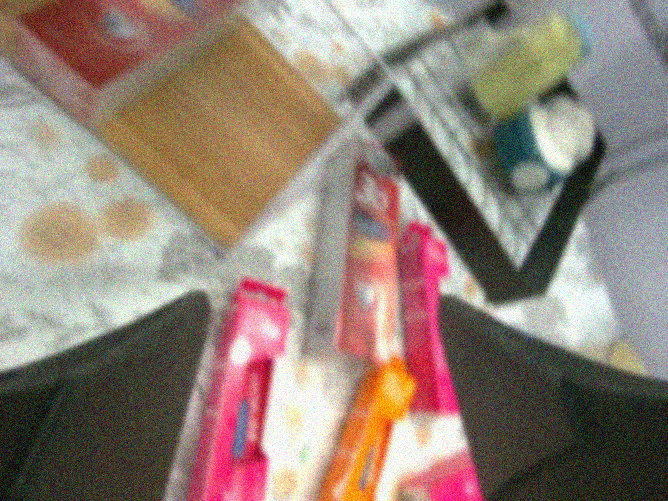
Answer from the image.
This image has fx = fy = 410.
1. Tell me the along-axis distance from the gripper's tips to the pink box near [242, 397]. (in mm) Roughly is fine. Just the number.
12
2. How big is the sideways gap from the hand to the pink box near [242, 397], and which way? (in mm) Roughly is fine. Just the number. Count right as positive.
-50
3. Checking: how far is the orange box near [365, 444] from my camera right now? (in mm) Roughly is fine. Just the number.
291
